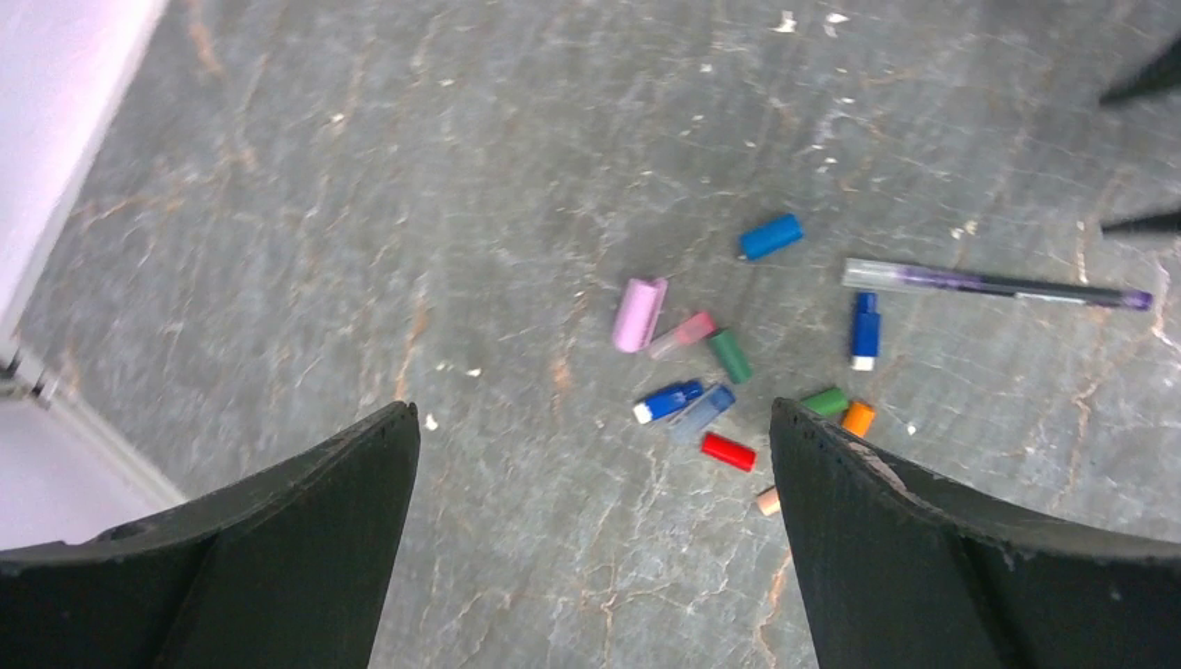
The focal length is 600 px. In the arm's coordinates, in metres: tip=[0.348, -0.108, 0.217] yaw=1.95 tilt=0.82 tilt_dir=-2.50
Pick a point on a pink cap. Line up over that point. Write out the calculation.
Pink cap: pixel (645, 291)
Going straight down, the gripper lands at: (688, 334)
Error right in the picture: about -0.022 m
Error up in the picture: about 0.025 m
Picture right, in the arm's axes = (cos(yaw), sin(yaw)) = (cos(1.95), sin(1.95)) = (-0.370, 0.929)
Picture up, in the arm's axes = (-sin(yaw), cos(yaw)) = (-0.929, -0.370)
Move = error right * picture right + error up * picture up = -0.022 * (-0.370, 0.929) + 0.025 * (-0.929, -0.370) = (-0.015, -0.030) m
Target = tip + move = (0.348, -0.108) + (-0.015, -0.030) = (0.333, -0.138) m
Length of the move = sqrt((-0.015)^2 + (-0.030)^2) = 0.034 m
Already lined up (within 0.02 m)? 0.034 >= 0.02, so no
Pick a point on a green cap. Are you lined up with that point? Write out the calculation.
Green cap: pixel (723, 347)
Going straight down, the gripper lands at: (688, 334)
Error right in the picture: about 0.020 m
Error up in the picture: about -0.007 m
Picture right, in the arm's axes = (cos(yaw), sin(yaw)) = (cos(1.95), sin(1.95)) = (-0.370, 0.929)
Picture up, in the arm's axes = (-sin(yaw), cos(yaw)) = (-0.929, -0.370)
Move = error right * picture right + error up * picture up = 0.020 * (-0.370, 0.929) + (-0.007) * (-0.929, -0.370) = (-0.001, 0.021) m
Target = tip + move = (0.348, -0.108) + (-0.001, 0.021) = (0.347, -0.087) m
Length of the move = sqrt((-0.001)^2 + 0.021^2) = 0.021 m
Lined up (within 0.02 m)? 0.021 >= 0.02, so no
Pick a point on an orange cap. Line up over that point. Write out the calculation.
Orange cap: pixel (854, 411)
Going straight down, the gripper lands at: (688, 334)
Error right in the picture: about 0.090 m
Error up in the picture: about -0.040 m
Picture right, in the arm's axes = (cos(yaw), sin(yaw)) = (cos(1.95), sin(1.95)) = (-0.370, 0.929)
Picture up, in the arm's axes = (-sin(yaw), cos(yaw)) = (-0.929, -0.370)
Move = error right * picture right + error up * picture up = 0.090 * (-0.370, 0.929) + (-0.040) * (-0.929, -0.370) = (0.004, 0.098) m
Target = tip + move = (0.348, -0.108) + (0.004, 0.098) = (0.352, -0.010) m
Length of the move = sqrt(0.004^2 + 0.098^2) = 0.098 m
Already lined up (within 0.02 m)? 0.098 >= 0.02, so no
